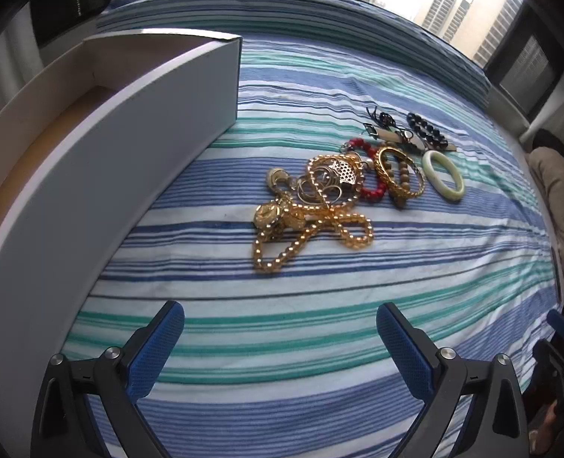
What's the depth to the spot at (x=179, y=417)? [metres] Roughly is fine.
0.11

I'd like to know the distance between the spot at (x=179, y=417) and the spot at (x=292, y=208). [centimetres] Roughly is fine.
18

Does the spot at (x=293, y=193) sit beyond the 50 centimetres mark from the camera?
No

